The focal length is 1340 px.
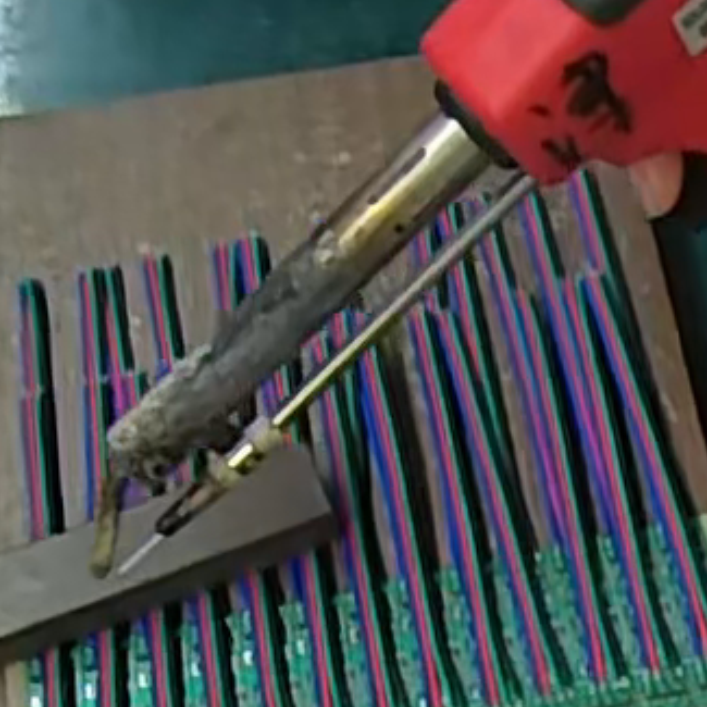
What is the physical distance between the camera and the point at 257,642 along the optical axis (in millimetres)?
299

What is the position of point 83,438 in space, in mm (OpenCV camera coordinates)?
(-65, 21, 328)

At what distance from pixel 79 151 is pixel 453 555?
149mm

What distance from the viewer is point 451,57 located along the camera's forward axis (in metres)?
0.223

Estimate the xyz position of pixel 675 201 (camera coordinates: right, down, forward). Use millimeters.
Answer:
(63, -30, 265)

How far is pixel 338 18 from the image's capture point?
1.399 feet

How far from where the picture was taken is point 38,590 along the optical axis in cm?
29.1

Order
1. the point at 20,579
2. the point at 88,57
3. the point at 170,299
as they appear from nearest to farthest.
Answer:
1. the point at 20,579
2. the point at 170,299
3. the point at 88,57

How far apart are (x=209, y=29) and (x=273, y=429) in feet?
0.713

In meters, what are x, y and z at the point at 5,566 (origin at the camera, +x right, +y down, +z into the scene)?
(-0.076, 0.047, 0.294)

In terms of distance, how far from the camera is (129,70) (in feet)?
1.416

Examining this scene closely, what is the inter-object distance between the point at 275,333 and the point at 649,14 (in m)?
0.081

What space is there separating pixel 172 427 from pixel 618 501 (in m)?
0.116

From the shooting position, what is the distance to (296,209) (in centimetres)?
35.1

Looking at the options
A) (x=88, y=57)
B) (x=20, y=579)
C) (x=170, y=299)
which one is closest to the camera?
(x=20, y=579)

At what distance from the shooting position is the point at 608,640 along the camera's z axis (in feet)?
0.956

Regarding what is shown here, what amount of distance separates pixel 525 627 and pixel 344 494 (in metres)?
0.052

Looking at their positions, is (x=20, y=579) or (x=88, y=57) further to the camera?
(x=88, y=57)

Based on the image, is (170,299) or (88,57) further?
(88,57)

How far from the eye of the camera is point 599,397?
31.9 cm

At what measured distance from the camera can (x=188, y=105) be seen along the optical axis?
368 millimetres

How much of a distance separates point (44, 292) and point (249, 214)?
2.17 inches
